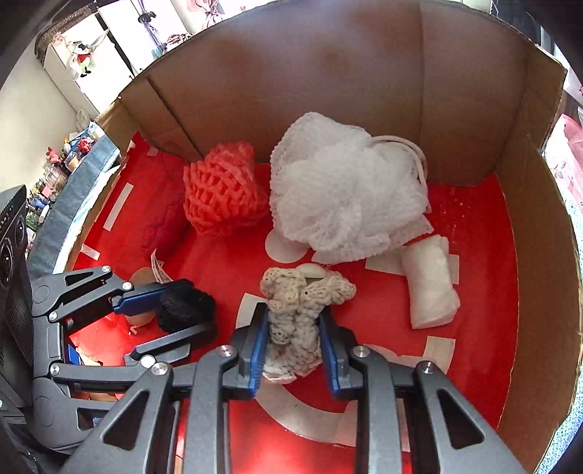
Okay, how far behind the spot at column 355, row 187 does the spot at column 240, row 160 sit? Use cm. approx. 4.3 centimeters
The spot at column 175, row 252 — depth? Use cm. approx. 17.9 centimeters
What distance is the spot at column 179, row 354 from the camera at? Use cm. approx. 10.1 centimeters
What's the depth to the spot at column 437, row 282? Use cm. approx. 9.9 centimeters
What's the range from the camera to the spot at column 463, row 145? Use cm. approx. 10.4 centimeters
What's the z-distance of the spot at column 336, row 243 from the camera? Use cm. approx. 10.4 centimeters
